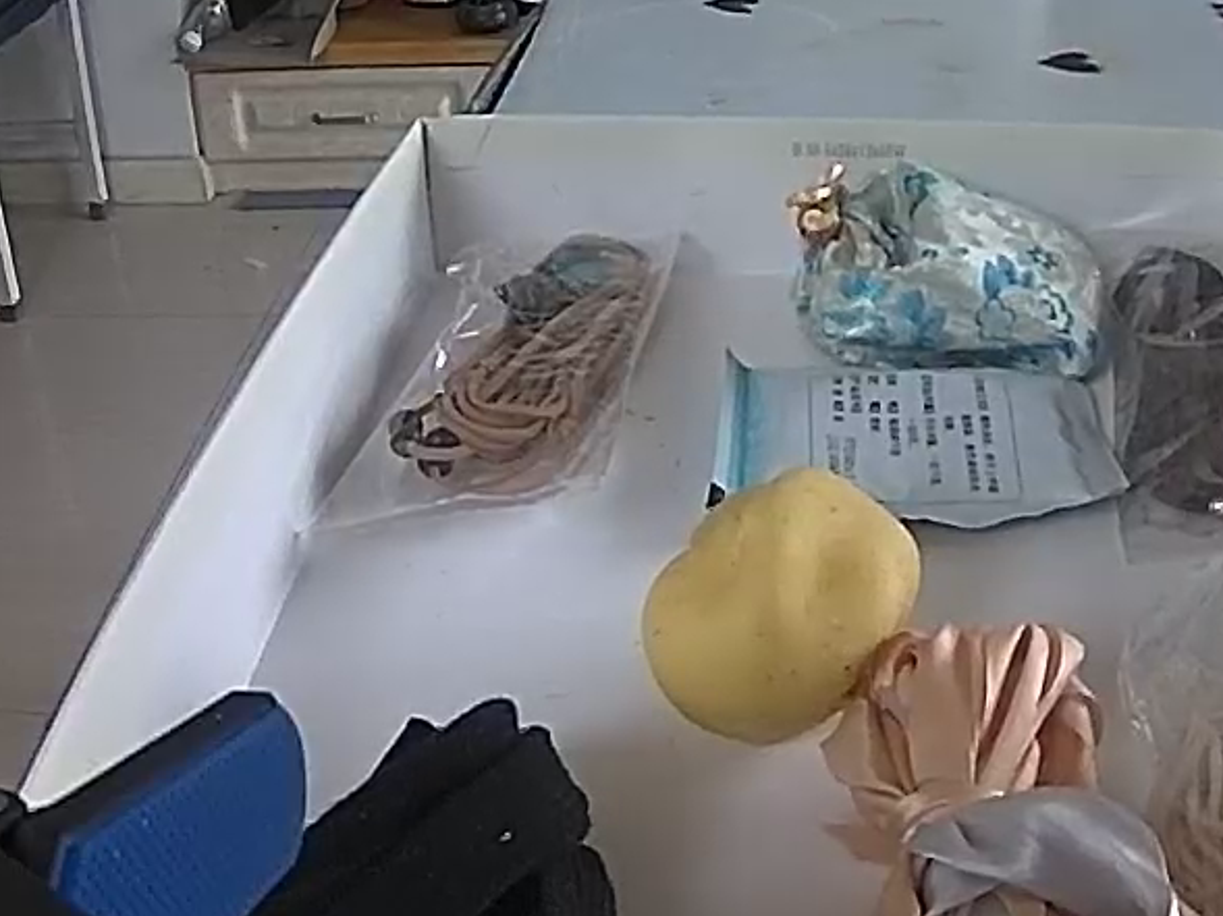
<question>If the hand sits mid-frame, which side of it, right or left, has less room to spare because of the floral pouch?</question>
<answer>right</answer>
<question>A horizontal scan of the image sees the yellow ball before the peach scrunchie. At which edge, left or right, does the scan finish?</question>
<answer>right</answer>
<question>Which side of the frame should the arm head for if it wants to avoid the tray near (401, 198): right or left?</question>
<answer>right</answer>
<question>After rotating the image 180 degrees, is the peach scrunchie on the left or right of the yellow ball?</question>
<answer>left</answer>
